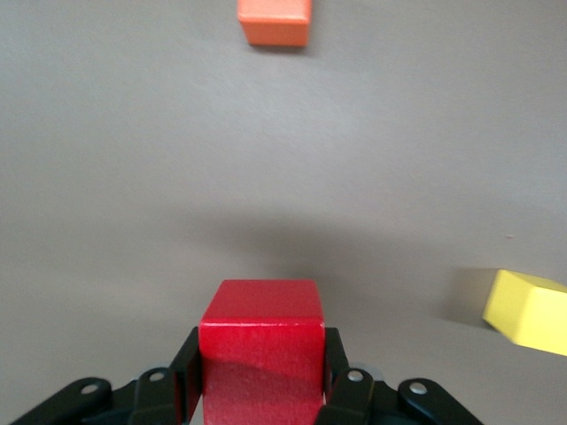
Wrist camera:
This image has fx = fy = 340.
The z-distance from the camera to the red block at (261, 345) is 13 cm.
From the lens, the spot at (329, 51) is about 28 cm away.
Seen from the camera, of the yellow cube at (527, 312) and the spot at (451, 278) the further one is the spot at (451, 278).
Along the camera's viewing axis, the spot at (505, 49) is 28 cm out.
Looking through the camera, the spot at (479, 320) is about 31 cm away.
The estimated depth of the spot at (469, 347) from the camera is 32 cm.
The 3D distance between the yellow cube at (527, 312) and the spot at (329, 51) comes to 26 cm.
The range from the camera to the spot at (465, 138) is 29 cm.
